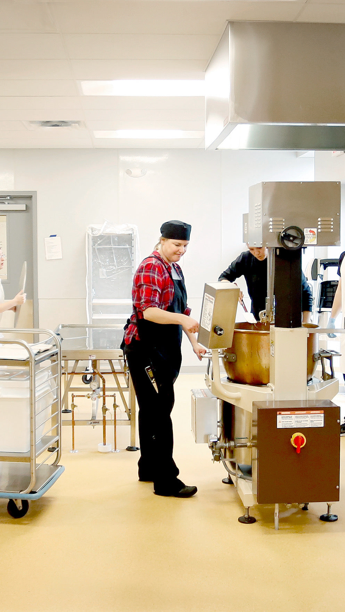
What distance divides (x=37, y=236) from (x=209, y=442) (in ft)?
13.9

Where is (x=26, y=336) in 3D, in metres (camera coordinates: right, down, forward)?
(-1.72, 0.36, 6.13)

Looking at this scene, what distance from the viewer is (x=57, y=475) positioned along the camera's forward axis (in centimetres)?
279

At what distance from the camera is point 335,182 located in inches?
94.1

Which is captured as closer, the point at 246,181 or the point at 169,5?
the point at 169,5

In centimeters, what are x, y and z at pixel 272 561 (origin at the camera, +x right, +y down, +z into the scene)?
(42, 107, 218)

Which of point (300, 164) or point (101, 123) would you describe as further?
point (300, 164)

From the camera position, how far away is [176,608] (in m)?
1.87

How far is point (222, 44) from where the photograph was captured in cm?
301

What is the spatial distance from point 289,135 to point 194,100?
52.6 inches

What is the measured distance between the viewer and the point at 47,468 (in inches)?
112

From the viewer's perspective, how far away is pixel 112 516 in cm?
263

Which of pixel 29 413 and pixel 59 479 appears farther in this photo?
pixel 59 479

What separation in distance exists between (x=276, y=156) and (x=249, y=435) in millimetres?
4542

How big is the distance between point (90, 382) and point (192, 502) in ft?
4.55

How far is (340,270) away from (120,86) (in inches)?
86.9

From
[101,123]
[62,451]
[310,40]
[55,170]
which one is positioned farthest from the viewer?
[55,170]

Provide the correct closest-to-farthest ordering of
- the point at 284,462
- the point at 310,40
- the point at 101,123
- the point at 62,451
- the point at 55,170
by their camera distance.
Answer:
1. the point at 284,462
2. the point at 310,40
3. the point at 62,451
4. the point at 101,123
5. the point at 55,170

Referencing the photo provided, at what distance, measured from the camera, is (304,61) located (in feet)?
9.46

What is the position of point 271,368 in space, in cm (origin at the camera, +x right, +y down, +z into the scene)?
(47, 30, 247)

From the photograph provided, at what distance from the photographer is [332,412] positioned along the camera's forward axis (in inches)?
92.7

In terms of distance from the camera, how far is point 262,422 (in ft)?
7.68

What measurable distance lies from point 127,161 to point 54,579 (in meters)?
5.01
